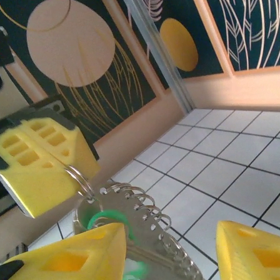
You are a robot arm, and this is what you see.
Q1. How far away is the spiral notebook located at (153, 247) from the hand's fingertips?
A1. 0.066 m

